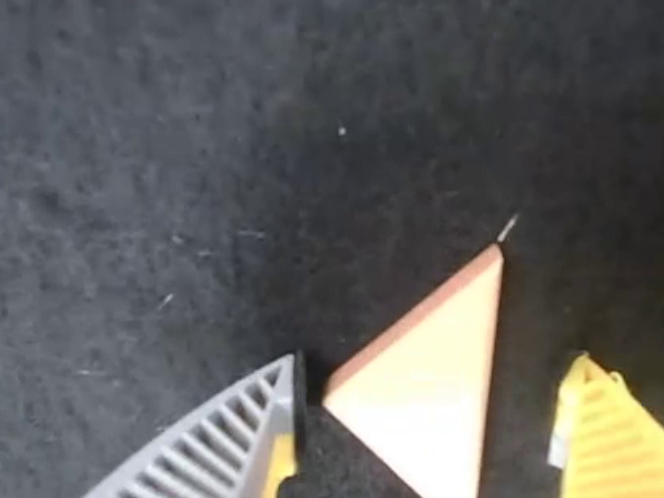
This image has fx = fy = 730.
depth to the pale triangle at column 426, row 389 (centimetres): 11.0
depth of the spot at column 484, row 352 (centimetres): 10.8
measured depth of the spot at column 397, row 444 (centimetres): 11.3
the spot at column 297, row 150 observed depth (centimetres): 10.0
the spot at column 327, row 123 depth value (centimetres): 9.8
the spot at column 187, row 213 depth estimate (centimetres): 10.4
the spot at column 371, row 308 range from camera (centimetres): 10.9
